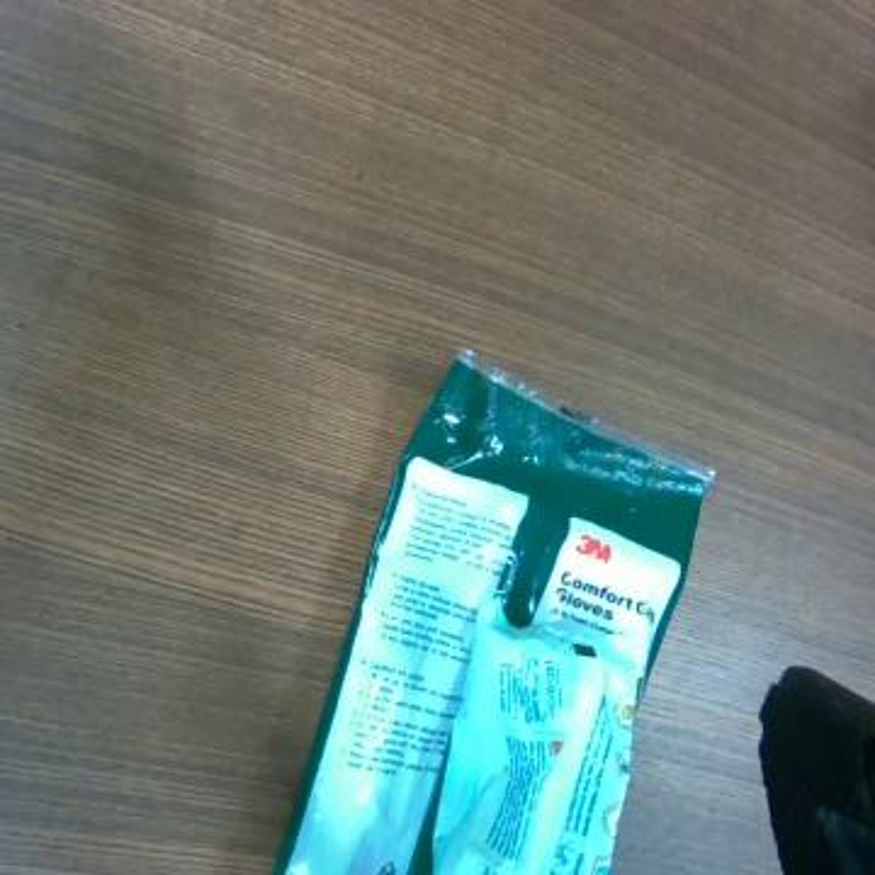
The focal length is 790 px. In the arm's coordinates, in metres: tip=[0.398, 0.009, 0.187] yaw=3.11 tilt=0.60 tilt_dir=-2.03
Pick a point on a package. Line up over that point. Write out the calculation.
Package: at (540, 511)
Spot straight below the gripper: (199, 573)
Gap right in the picture: about 0.132 m
Gap up in the picture: about 0.024 m
Picture right, in the arm's axes = (cos(yaw), sin(yaw)) = (cos(3.11), sin(3.11)) = (-1.000, 0.032)
Picture up, in the arm's axes = (-sin(yaw), cos(yaw)) = (-0.032, -1.000)
Move = gap right * picture right + gap up * picture up = 0.132 * (-1.000, 0.032) + 0.024 * (-0.032, -1.000) = (-0.133, -0.020) m
New position = tip + move = (0.398, 0.009) + (-0.133, -0.020) = (0.265, -0.011) m
Length of the move = sqrt((-0.133)^2 + (-0.020)^2) = 0.134 m
Lined up to begin with (within 0.02 m)? 0.134 >= 0.02, so no
